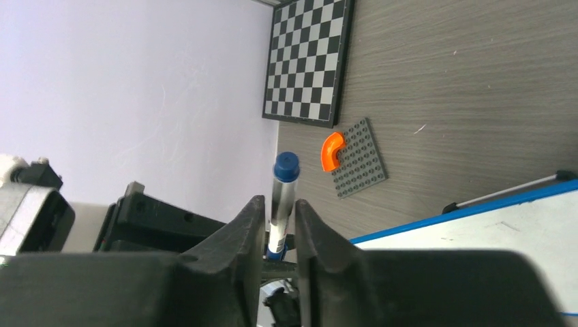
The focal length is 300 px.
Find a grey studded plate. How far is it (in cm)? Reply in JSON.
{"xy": [360, 173], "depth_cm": 58.1}
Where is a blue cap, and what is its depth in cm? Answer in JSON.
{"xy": [285, 168], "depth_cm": 11.1}
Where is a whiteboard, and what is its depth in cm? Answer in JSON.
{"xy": [530, 227], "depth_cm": 23.3}
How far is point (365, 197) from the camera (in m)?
0.58
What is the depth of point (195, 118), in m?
0.78
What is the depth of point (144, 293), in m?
0.04
